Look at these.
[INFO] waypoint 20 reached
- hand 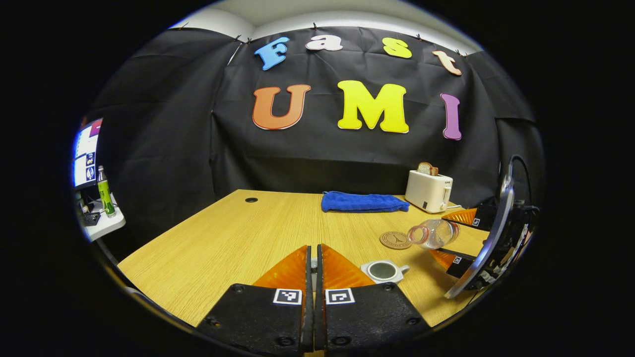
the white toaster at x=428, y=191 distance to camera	48.5 centimeters
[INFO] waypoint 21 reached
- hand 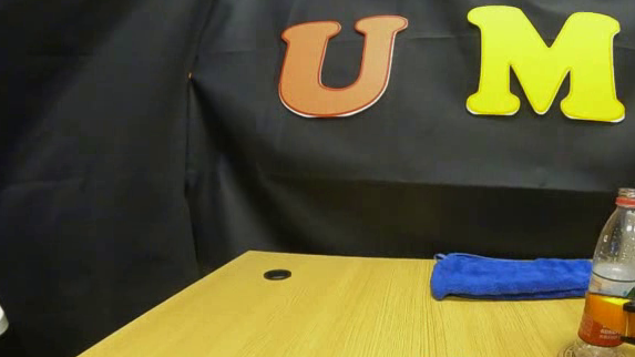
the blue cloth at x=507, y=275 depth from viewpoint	49.4 centimeters
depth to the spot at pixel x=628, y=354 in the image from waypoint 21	23.6 centimeters
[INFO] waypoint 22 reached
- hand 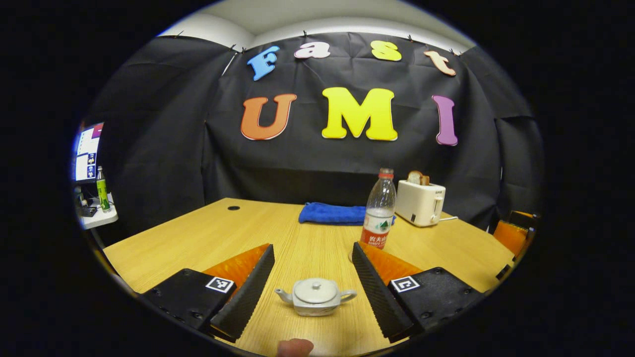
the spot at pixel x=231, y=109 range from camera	74.0 centimeters
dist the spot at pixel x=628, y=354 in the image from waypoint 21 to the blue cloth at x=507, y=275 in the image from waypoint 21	26.4 centimeters
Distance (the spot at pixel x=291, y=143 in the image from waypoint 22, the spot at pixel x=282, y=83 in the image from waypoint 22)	42.4 centimeters
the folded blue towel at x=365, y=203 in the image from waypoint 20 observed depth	54.9 centimeters
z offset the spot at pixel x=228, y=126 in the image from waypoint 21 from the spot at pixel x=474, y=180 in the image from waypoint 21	23.1 centimeters
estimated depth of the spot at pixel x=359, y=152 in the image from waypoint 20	68.4 centimeters
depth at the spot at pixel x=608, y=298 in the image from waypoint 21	21.8 centimeters
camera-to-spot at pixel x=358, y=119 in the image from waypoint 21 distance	76.7 centimeters
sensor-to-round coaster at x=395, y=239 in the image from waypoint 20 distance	34.5 centimeters
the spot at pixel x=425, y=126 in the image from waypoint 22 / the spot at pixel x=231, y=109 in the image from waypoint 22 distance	103.1 centimeters
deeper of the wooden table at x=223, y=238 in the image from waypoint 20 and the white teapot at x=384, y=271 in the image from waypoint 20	the wooden table
